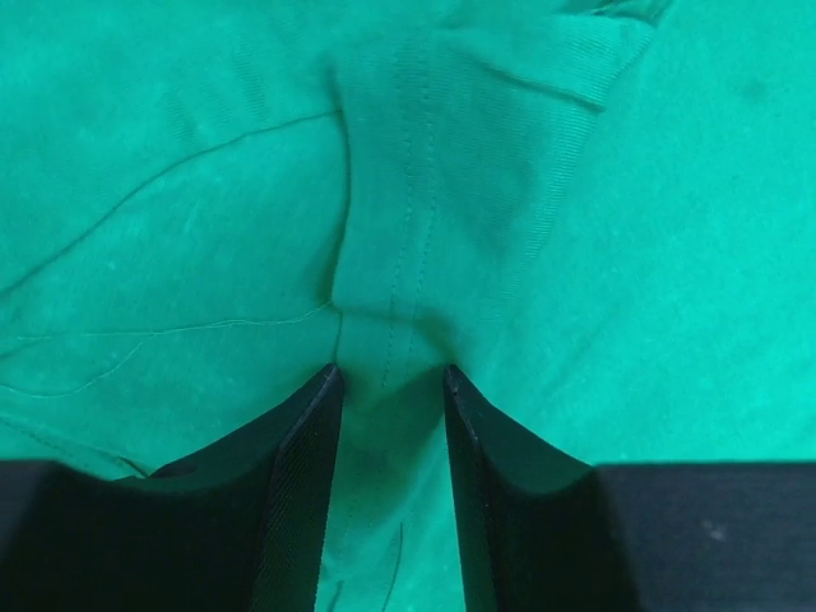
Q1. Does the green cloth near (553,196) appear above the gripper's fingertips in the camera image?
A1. yes

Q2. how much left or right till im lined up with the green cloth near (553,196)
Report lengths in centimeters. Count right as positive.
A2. 4.8

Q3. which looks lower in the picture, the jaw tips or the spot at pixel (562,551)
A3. the spot at pixel (562,551)

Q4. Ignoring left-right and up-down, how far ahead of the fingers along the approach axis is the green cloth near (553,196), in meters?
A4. 0.039

